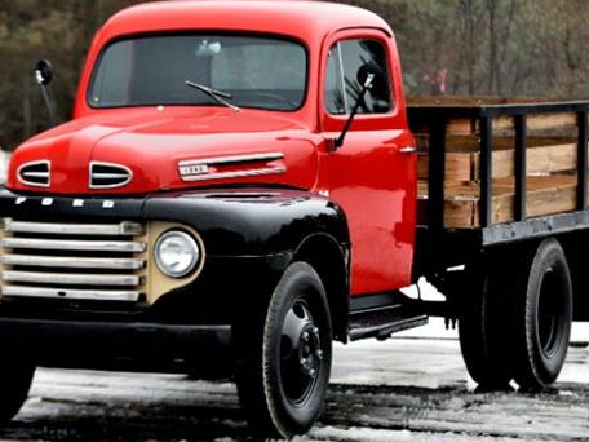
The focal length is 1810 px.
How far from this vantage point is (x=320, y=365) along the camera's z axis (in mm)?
9211

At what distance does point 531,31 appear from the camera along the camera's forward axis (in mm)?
20933

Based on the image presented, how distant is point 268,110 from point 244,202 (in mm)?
1312

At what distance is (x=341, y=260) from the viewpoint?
31.0ft

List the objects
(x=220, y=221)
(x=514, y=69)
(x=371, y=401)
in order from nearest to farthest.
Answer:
(x=220, y=221) → (x=371, y=401) → (x=514, y=69)

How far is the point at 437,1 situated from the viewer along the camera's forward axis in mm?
20648

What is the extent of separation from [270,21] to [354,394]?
2472 millimetres

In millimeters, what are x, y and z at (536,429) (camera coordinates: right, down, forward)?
(1315, 1132, 9840)

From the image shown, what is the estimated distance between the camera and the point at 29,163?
9097 mm

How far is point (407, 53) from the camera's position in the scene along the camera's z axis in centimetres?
2112

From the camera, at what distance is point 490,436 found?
9.53 metres

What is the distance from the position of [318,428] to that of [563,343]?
3044 mm

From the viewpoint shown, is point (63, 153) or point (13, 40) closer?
point (63, 153)

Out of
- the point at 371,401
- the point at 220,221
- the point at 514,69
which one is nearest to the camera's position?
the point at 220,221

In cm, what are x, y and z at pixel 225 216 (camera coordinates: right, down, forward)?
(-33, -2, 853)

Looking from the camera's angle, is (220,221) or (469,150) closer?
(220,221)

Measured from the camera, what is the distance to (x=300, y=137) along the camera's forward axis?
9672 mm

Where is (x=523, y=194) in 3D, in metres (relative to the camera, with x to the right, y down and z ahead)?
(1.45, -0.17, 11.46)

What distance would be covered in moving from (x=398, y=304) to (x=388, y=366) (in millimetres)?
2116

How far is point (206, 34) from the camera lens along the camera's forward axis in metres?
10.2

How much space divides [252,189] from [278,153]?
294 mm

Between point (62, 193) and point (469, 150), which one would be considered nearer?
point (62, 193)

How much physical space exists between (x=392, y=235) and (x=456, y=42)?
10821mm
